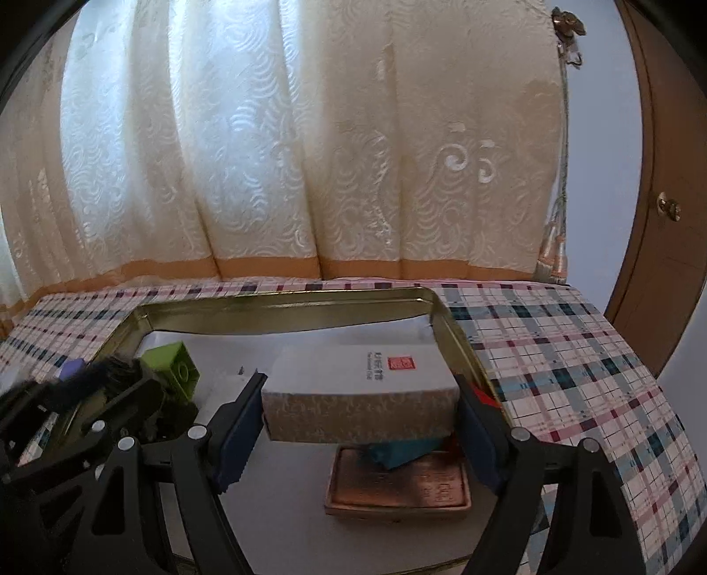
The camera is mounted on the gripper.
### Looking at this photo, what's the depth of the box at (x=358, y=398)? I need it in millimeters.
97 millimeters from the camera.

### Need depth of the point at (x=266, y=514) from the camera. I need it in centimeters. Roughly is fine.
About 11 centimeters.

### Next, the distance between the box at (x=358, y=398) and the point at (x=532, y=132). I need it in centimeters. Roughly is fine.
I'd say 33 centimeters.

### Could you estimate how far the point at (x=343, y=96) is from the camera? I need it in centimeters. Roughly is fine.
It's roughly 22 centimeters from the lens.

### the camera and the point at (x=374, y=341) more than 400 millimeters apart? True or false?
False

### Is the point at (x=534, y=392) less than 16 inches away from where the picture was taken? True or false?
True

